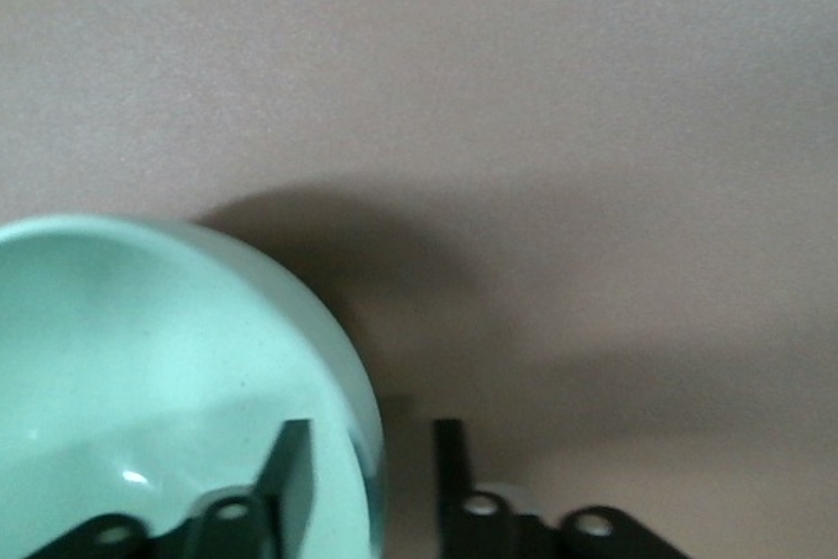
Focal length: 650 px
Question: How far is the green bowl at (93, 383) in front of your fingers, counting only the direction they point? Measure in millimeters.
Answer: 21

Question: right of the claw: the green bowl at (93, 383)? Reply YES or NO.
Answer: NO.

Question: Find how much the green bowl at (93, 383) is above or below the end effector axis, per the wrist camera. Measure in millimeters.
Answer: up 10

